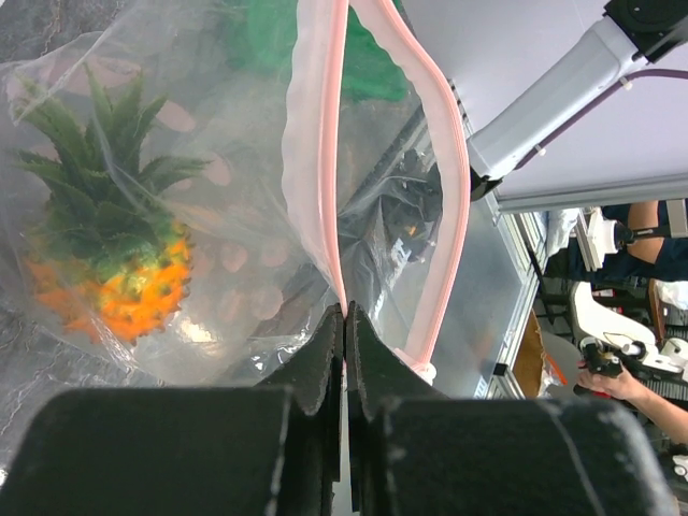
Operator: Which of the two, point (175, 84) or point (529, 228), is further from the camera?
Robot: point (529, 228)
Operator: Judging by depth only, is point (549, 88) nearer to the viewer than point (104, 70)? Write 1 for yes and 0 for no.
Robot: 0
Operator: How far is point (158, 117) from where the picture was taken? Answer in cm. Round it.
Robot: 38
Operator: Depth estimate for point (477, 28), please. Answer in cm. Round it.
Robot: 68
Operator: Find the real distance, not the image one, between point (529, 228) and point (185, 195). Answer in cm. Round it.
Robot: 89
